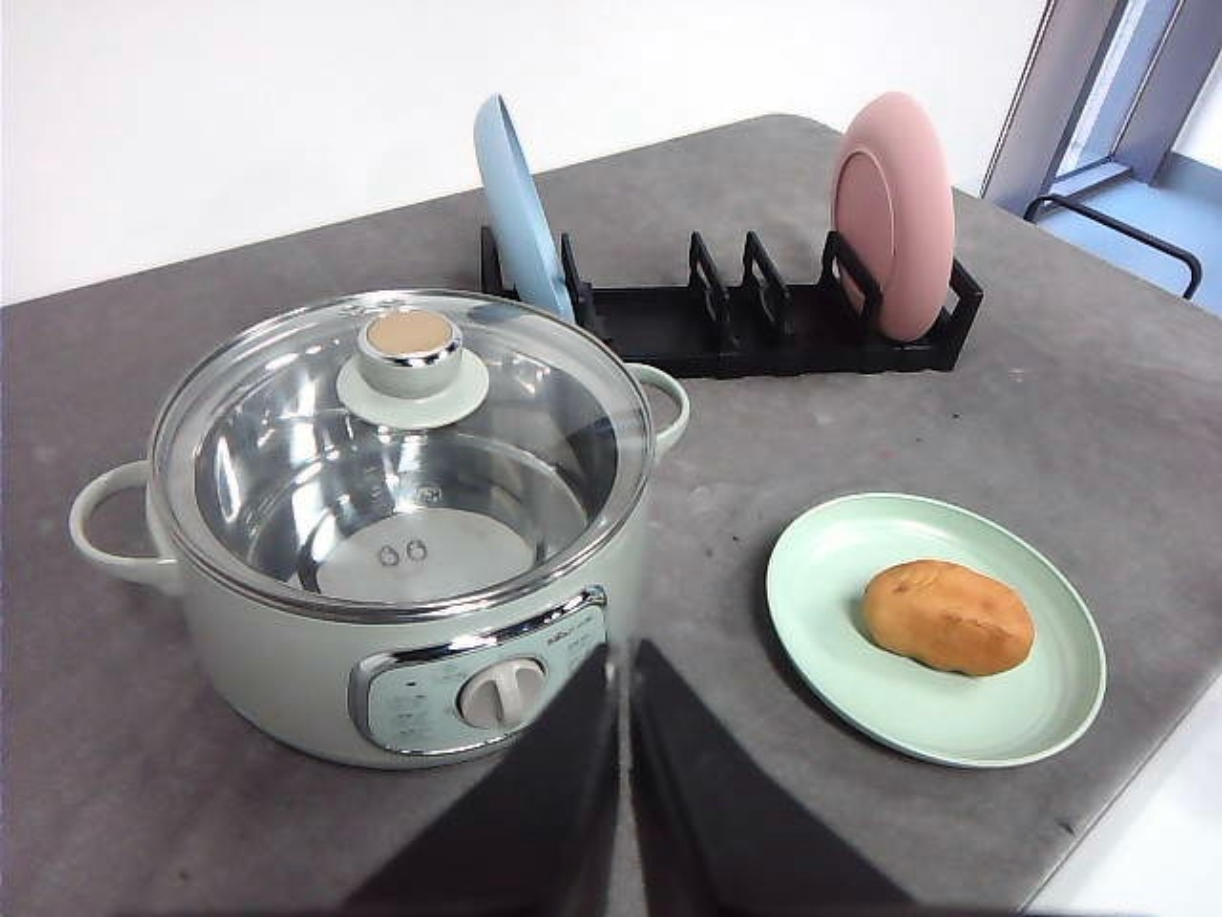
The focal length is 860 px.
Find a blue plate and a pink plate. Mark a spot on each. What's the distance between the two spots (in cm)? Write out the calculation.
Blue plate: at (520, 224), depth ≈ 59.6 cm
Pink plate: at (892, 205), depth ≈ 65.8 cm
Gap in the image plane ≈ 27.5 cm
Depth gap = 65.8 − 59.6 = 6.2 cm
Total distance = √(gap in the image plane² + depth gap²) = √(27.5² + 6.2²) = 28.2 cm
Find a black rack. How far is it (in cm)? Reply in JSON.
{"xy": [766, 325], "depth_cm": 75.8}
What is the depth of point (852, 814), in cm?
45.1
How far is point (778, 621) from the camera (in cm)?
52.1
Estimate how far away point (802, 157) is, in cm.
111.5
